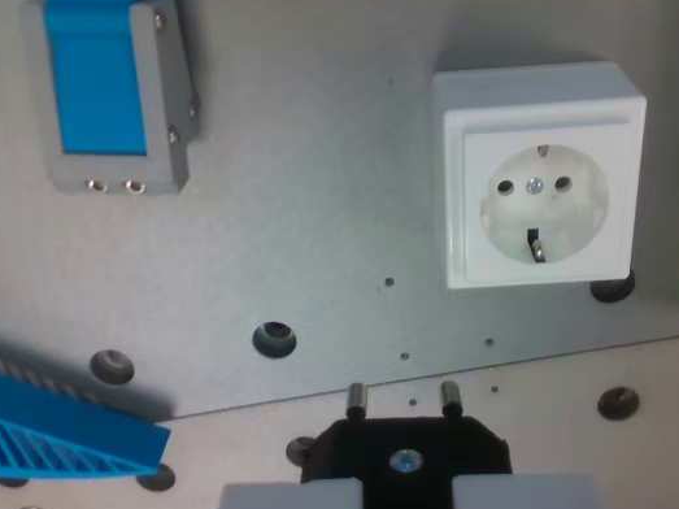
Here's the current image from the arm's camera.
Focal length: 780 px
Seen from the camera, does reaching the white socket from its left put the hand between the grey bracket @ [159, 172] and the white socket?
yes

One person says the white socket is left of the grey bracket in the camera view; another says right. Which word did the mistaken person use: left or right?
left

